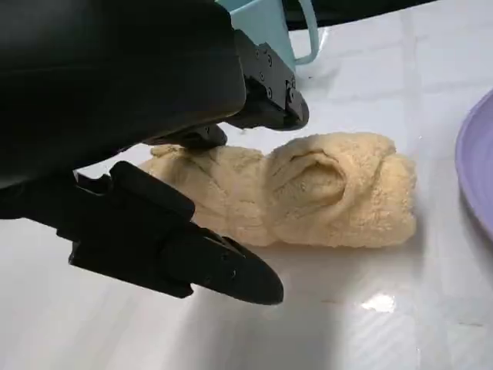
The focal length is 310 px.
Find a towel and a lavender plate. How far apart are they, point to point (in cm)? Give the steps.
Towel: pixel (337, 189), depth: about 13.8 cm
Lavender plate: pixel (474, 139), depth: about 18.2 cm
Difference in the image plane: about 10.1 cm
Depth difference = 18.2 - 13.8 = 4.4 cm
Total distance = sqrt(difference in the image plane^2 + depth difference^2) = sqrt(10.1^2 + 4.4^2) = 11.0 cm
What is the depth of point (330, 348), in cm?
14.7
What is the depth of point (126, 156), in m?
0.368
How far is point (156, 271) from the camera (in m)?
0.091
